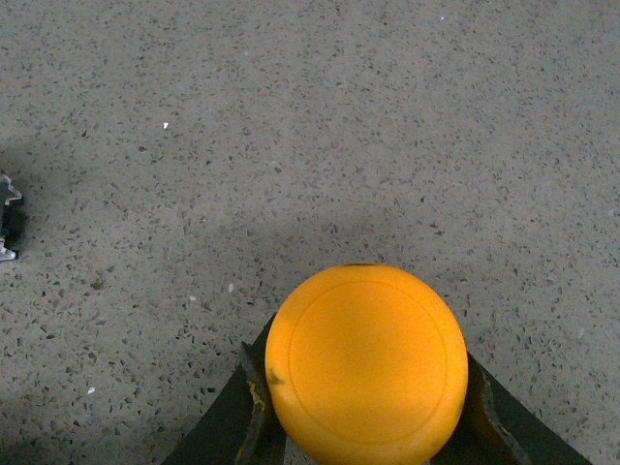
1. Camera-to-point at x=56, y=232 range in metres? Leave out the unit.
0.156
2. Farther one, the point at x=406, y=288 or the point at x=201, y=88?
point at x=201, y=88
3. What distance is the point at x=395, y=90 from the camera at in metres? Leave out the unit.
0.209
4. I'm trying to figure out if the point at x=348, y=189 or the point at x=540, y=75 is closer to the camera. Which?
point at x=348, y=189
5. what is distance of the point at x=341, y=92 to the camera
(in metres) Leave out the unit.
0.204
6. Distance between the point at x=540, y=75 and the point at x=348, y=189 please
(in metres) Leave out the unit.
0.144
